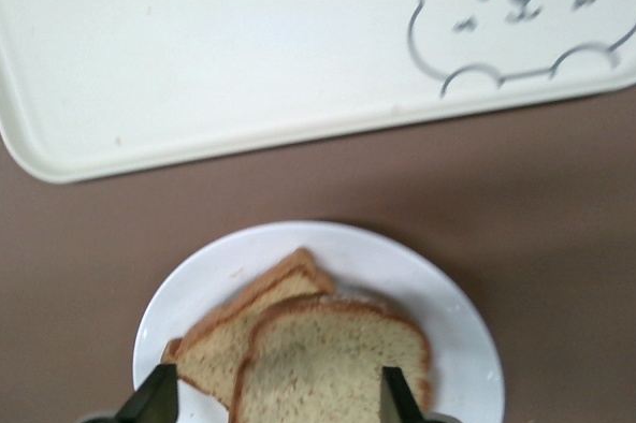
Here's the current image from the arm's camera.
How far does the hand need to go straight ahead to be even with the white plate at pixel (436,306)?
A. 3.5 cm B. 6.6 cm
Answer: B
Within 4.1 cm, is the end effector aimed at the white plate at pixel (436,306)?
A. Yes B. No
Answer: B
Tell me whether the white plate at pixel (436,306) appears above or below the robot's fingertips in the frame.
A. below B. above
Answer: B
